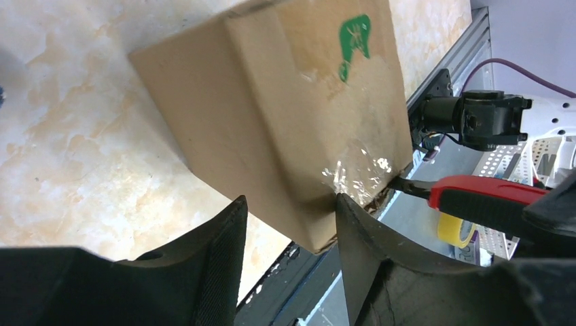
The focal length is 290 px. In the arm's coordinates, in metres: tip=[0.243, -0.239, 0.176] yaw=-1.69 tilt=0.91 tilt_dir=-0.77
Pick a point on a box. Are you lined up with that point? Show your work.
Box: pixel (272, 81)
Where the gripper would land if lowered straight down: (292, 201)
Gap right in the image ≈ -0.019 m
Gap up in the image ≈ 0.056 m
Image right, in the arm's axes = (cos(yaw), sin(yaw)) = (cos(-1.69), sin(-1.69)) = (-0.119, -0.993)
Image up, in the arm's axes = (-sin(yaw), cos(yaw)) = (0.993, -0.119)
Move = gap right * image right + gap up * image up = -0.019 * (-0.119, -0.993) + 0.056 * (0.993, -0.119) = (0.058, 0.012) m
Target = tip + move = (0.243, -0.239) + (0.058, 0.012) = (0.301, -0.227) m
Distance to move = sqrt(0.058^2 + 0.012^2) = 0.059 m
Lined up (within 0.02 m)? 0.059 >= 0.02, so no
